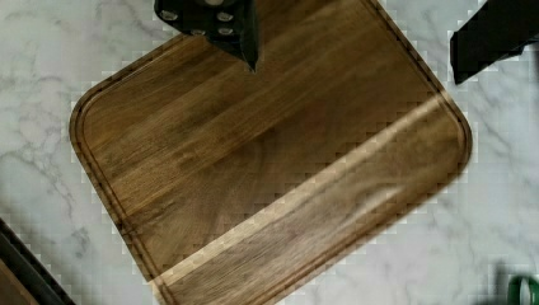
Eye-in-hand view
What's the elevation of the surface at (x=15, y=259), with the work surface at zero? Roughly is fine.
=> Its height is 3 inches.
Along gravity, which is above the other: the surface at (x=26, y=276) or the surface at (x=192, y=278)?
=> It's the surface at (x=26, y=276).
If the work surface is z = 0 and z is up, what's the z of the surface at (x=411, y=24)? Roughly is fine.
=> Its height is 0 inches.
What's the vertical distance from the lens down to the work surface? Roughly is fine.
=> It's 18 inches up.
